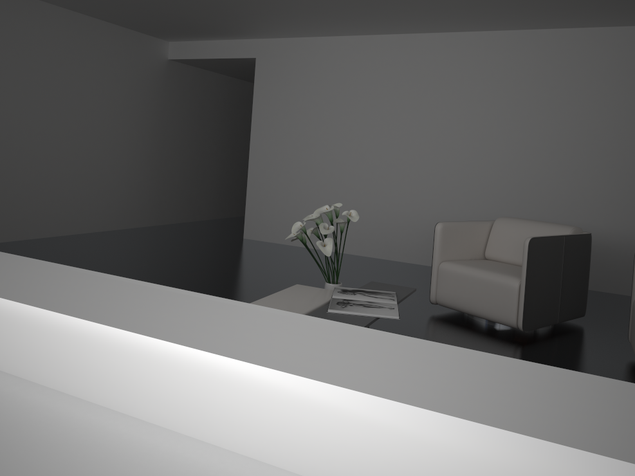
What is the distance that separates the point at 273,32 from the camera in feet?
20.9

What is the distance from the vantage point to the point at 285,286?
473cm

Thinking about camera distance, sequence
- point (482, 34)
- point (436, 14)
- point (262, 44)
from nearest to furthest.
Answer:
point (436, 14), point (482, 34), point (262, 44)

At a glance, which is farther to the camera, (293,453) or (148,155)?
(148,155)

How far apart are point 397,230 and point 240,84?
424 cm

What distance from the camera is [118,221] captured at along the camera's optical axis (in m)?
7.10

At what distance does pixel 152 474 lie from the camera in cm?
36

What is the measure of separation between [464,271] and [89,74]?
4799mm

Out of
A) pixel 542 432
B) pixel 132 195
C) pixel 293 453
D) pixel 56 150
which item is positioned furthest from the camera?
pixel 132 195

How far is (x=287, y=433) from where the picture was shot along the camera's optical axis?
1.21 feet

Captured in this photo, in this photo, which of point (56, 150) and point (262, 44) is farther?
point (262, 44)

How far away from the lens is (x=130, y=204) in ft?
23.8

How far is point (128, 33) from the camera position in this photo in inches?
265

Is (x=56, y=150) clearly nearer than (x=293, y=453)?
No

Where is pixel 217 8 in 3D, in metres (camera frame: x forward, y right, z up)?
(5.46, -1.01, 2.30)

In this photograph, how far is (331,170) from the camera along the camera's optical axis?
21.4 ft

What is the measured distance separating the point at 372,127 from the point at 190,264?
8.24 ft

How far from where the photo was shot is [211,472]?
363mm

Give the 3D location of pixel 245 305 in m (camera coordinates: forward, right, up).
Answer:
(0.74, -0.09, -0.09)

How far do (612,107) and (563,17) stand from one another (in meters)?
0.99

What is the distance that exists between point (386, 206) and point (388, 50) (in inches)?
68.5

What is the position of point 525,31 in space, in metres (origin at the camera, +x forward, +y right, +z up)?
(5.47, 2.08, 2.06)

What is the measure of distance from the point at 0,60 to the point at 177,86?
2623 mm
